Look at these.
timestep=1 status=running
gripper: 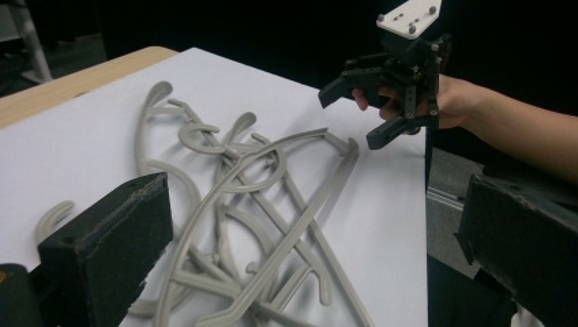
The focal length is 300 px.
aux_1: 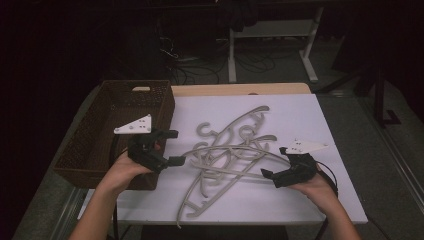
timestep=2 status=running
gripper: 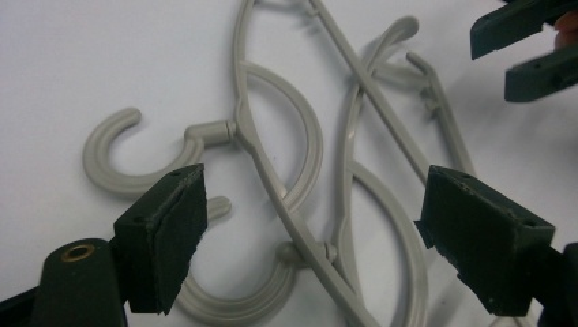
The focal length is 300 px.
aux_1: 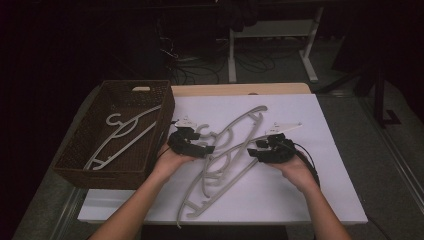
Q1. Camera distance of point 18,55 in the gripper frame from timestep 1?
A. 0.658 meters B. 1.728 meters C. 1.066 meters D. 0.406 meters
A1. B

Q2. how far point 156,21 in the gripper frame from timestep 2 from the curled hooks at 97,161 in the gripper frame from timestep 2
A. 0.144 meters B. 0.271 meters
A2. A

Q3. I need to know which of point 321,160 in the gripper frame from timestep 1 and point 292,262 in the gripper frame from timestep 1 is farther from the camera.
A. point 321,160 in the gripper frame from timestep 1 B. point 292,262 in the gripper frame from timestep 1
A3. A

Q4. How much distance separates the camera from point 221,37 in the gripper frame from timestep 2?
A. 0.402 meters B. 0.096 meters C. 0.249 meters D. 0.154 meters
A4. C

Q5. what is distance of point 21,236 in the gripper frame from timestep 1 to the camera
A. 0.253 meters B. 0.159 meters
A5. A

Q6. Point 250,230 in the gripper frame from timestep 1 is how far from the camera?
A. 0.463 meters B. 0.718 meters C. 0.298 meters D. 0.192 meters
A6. C

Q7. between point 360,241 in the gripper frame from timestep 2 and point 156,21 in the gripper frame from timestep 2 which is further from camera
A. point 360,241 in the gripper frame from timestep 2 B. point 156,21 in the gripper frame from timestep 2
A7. B

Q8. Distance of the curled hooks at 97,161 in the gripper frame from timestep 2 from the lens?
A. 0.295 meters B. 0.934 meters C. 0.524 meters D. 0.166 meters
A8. D

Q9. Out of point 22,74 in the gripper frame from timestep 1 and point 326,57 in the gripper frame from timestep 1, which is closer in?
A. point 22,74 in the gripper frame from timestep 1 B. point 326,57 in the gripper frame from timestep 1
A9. B

